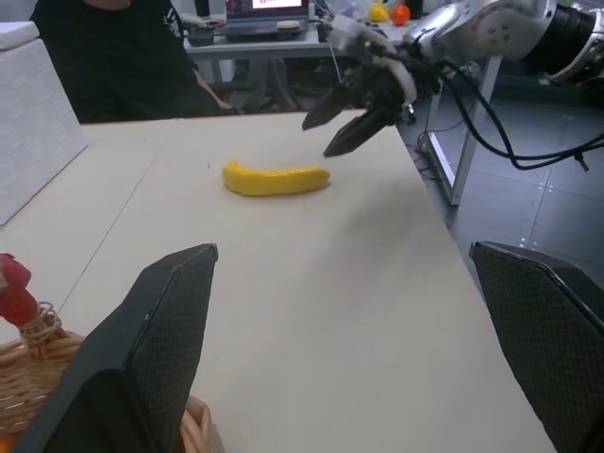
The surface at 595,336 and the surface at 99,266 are 17 in apart.
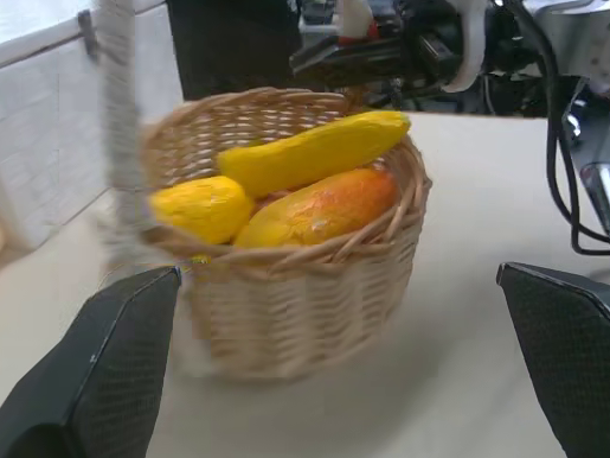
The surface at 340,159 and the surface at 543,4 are 6 in apart.
